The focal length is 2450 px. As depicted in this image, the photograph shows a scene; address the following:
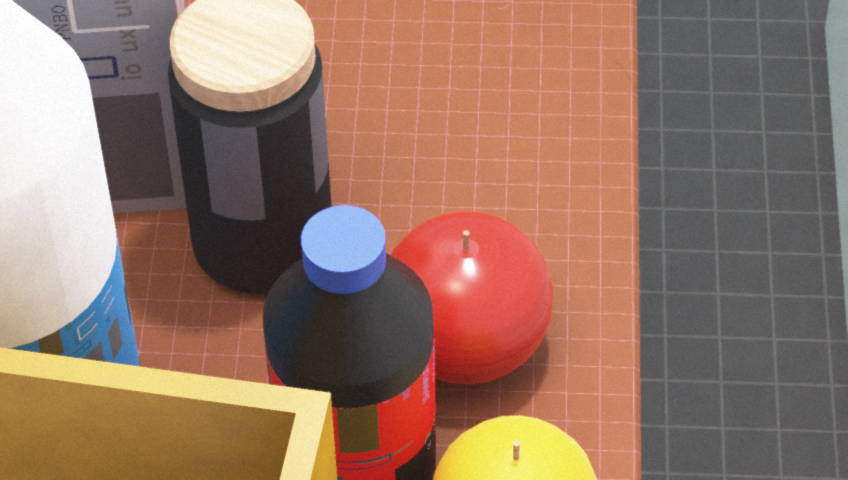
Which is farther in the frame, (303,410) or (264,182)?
(264,182)

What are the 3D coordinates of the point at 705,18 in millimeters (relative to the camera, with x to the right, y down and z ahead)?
(230, -181, 2003)

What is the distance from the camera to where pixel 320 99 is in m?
0.979

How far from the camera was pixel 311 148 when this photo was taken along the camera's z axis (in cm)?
98.8

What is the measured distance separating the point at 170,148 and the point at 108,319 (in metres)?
0.185

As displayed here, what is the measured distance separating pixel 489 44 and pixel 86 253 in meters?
0.347

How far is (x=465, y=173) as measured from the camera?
1.089 meters

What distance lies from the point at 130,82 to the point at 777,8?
1.087m

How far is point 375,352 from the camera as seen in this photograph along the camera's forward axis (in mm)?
890

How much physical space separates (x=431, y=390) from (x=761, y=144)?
102.6 centimetres

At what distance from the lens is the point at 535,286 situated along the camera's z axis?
0.984 meters

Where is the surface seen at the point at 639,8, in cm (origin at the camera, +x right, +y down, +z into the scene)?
(17.7, -19.0, 201.1)

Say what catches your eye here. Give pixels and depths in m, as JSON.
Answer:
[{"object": "bottle", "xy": [358, 345], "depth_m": 0.887}]

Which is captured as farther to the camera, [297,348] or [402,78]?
[402,78]

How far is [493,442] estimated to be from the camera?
93.2 centimetres

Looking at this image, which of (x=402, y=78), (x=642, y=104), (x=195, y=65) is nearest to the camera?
(x=195, y=65)

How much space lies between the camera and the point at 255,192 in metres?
0.989

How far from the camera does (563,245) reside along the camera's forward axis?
3.490 ft
